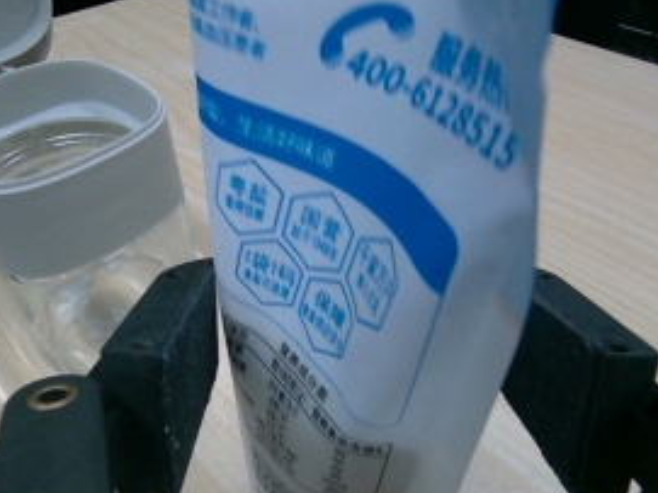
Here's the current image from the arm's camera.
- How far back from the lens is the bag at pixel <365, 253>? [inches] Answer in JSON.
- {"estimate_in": 2.9}
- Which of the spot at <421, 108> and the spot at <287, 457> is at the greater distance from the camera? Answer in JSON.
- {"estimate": "spot at <287, 457>"}
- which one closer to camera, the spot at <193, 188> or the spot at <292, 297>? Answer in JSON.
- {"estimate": "spot at <292, 297>"}
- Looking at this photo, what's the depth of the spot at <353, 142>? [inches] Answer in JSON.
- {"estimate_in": 2.7}
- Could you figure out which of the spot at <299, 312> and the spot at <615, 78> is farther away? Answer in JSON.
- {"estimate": "spot at <615, 78>"}
